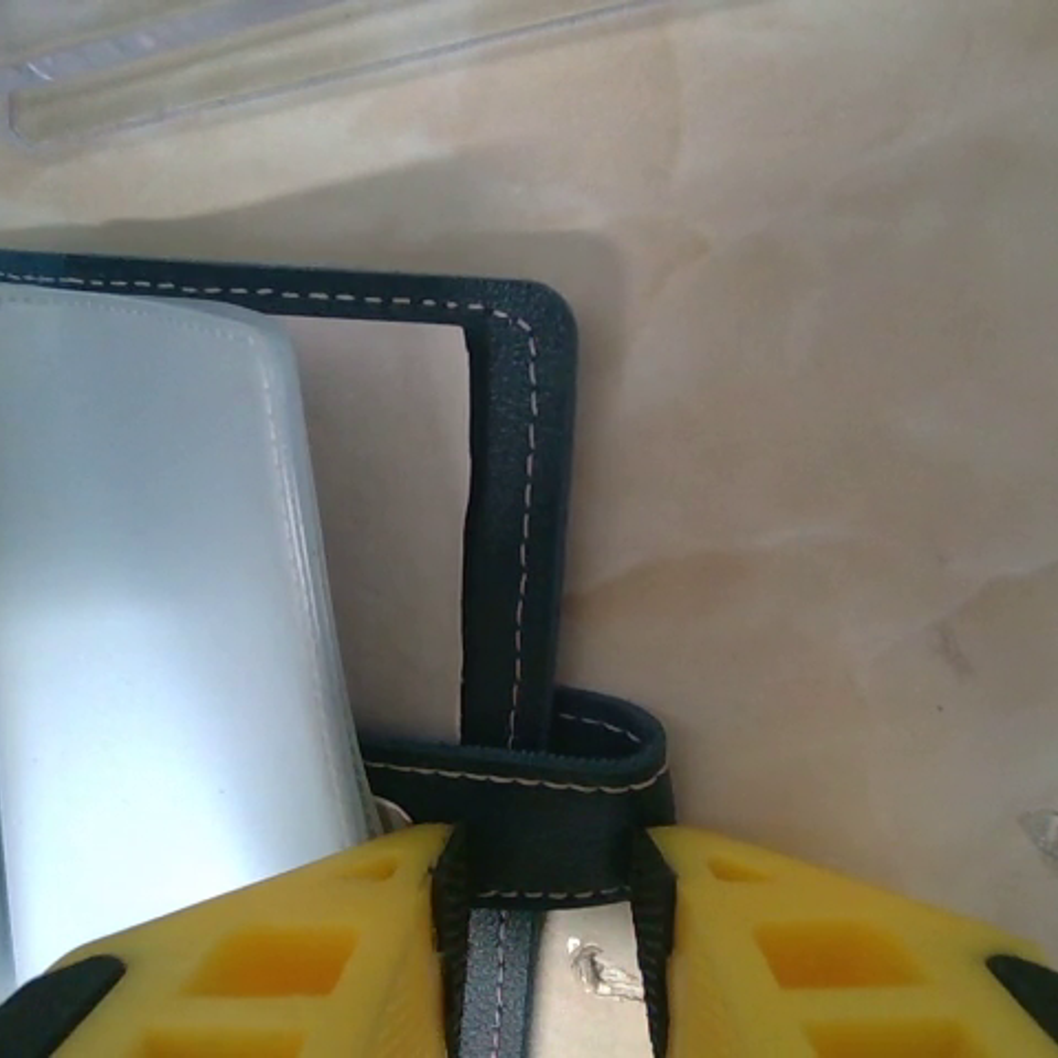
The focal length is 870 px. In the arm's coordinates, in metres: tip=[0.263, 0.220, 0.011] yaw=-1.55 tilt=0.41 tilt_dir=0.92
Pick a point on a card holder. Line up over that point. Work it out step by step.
Card holder: at (521, 510)
Going straight down, the gripper lands at: (557, 865)
Offset right in the image ≈ -0.004 m
Offset up in the image ≈ 0.038 m
Image right, in the arm's axes = (cos(yaw), sin(yaw)) = (cos(-1.55), sin(-1.55)) = (0.021, -1.000)
Image up, in the arm's axes = (-sin(yaw), cos(yaw)) = (1.000, 0.021)
Move = offset right × image right + offset up × image up = -0.004 × (0.021, -1.000) + 0.038 × (1.000, 0.021) = (0.038, 0.005) m
Goal = tip + move = (0.263, 0.220) + (0.038, 0.005) = (0.301, 0.225) m
Distance to move = √(0.038² + 0.005²) = 0.038 m
Lined up to begin with (within 0.02 m)? 0.038 ≥ 0.02, so no
